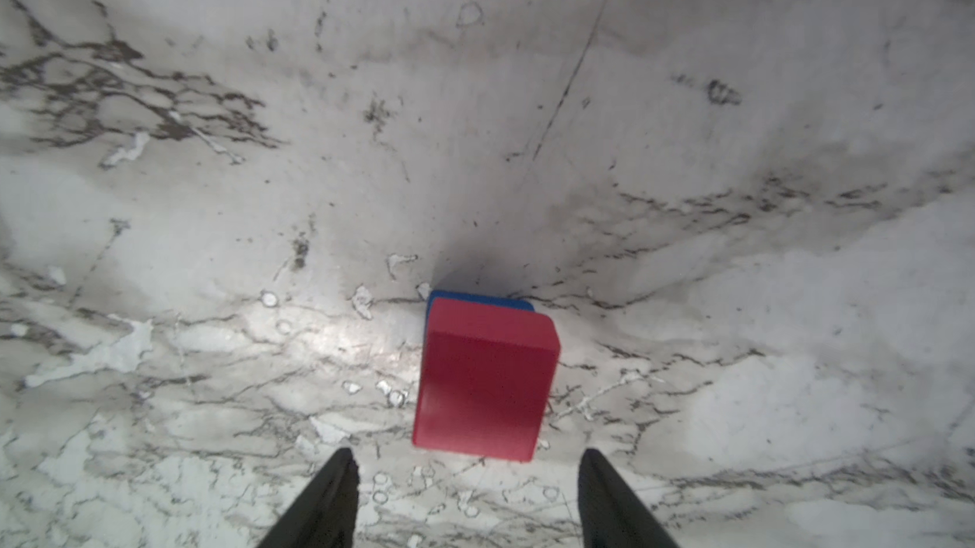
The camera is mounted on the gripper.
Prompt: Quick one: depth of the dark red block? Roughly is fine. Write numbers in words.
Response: three inches

